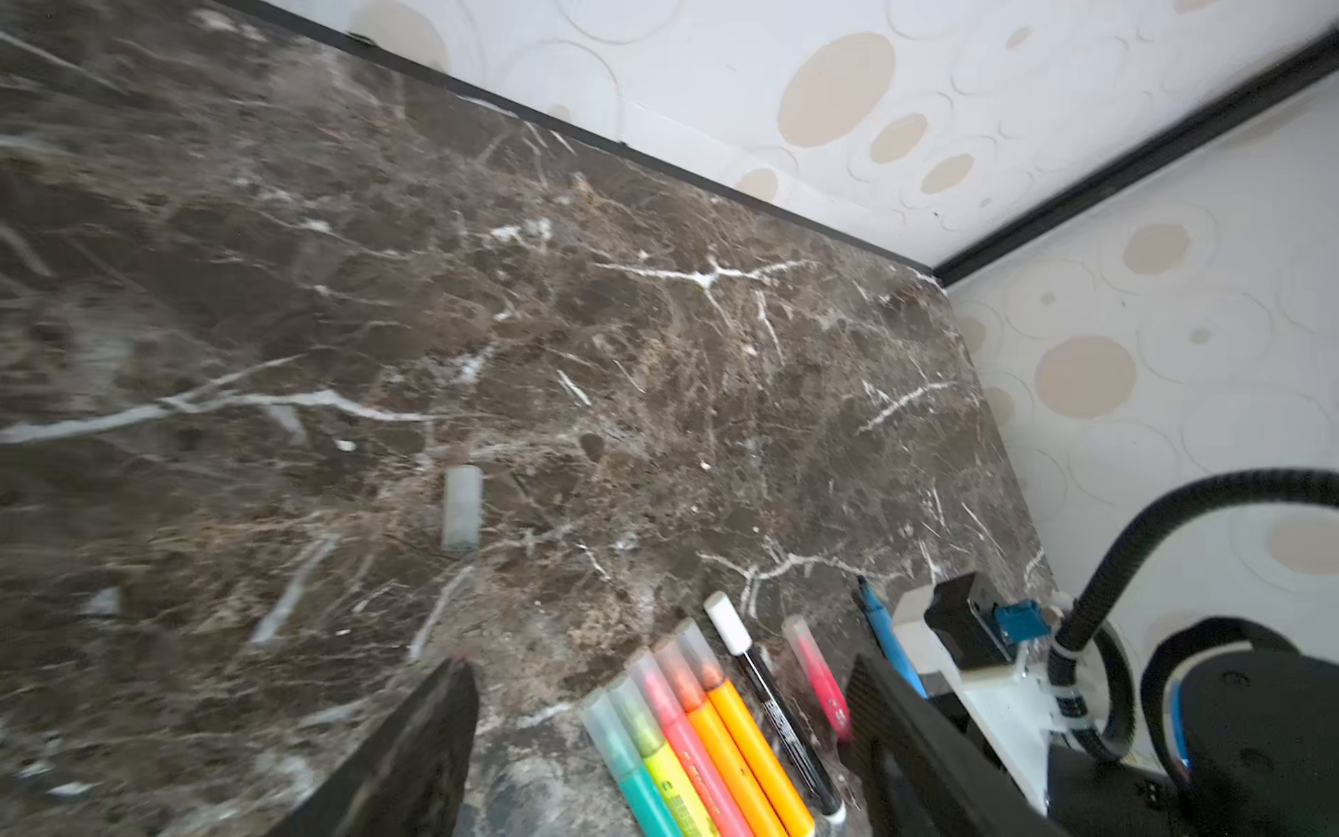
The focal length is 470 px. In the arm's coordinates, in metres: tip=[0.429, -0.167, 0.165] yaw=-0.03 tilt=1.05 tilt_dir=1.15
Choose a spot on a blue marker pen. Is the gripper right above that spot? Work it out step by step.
Blue marker pen: at (872, 605)
Spot straight below the gripper: (475, 675)
Offset right in the picture ≈ 0.290 m
Offset up in the picture ≈ 0.042 m
Picture right, in the arm's axes = (cos(yaw), sin(yaw)) = (cos(-0.03), sin(-0.03)) = (1.000, -0.030)
Picture up, in the arm's axes = (-sin(yaw), cos(yaw)) = (0.030, 1.000)
Move = offset right × picture right + offset up × picture up = 0.290 × (1.000, -0.030) + 0.042 × (0.030, 1.000) = (0.291, 0.033) m
New position = tip + move = (0.429, -0.167) + (0.291, 0.033) = (0.720, -0.134) m
Length of the move = √(0.291² + 0.033²) = 0.293 m
Lined up (within 0.02 m)? 0.293 ≥ 0.02, so no
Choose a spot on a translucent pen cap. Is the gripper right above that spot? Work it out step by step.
Translucent pen cap: at (625, 695)
Spot straight below the gripper: (475, 675)
Offset right in the picture ≈ 0.071 m
Offset up in the picture ≈ -0.009 m
Picture right, in the arm's axes = (cos(yaw), sin(yaw)) = (cos(-0.03), sin(-0.03)) = (1.000, -0.030)
Picture up, in the arm's axes = (-sin(yaw), cos(yaw)) = (0.030, 1.000)
Move = offset right × picture right + offset up × picture up = 0.071 × (1.000, -0.030) + (-0.009) × (0.030, 1.000) = (0.071, -0.011) m
New position = tip + move = (0.429, -0.167) + (0.071, -0.011) = (0.500, -0.178) m
Length of the move = √(0.071² + (-0.011)²) = 0.072 m
Lined up (within 0.02 m)? 0.072 ≥ 0.02, so no
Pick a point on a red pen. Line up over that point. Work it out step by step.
Red pen: at (797, 632)
Spot straight below the gripper: (475, 675)
Offset right in the picture ≈ 0.207 m
Offset up in the picture ≈ 0.022 m
Picture right, in the arm's axes = (cos(yaw), sin(yaw)) = (cos(-0.03), sin(-0.03)) = (1.000, -0.030)
Picture up, in the arm's axes = (-sin(yaw), cos(yaw)) = (0.030, 1.000)
Move = offset right × picture right + offset up × picture up = 0.207 × (1.000, -0.030) + 0.022 × (0.030, 1.000) = (0.208, 0.016) m
New position = tip + move = (0.429, -0.167) + (0.208, 0.016) = (0.637, -0.151) m
Length of the move = √(0.208² + 0.016²) = 0.209 m
Already lined up (within 0.02 m)? 0.209 ≥ 0.02, so no
